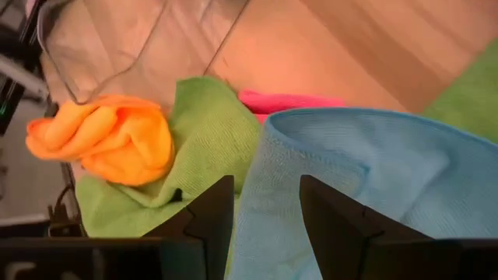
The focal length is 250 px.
How far laterally do the gripper fingers have to travel to be aligned with the orange cloth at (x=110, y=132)?
A) 0.198 m left B) 0.198 m right
Answer: A
What's the camera's distance to the blue towel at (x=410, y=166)?
A) 0.155 m B) 0.227 m
Answer: A
Left or right of the gripper: the blue towel?
A) left B) right
Answer: B
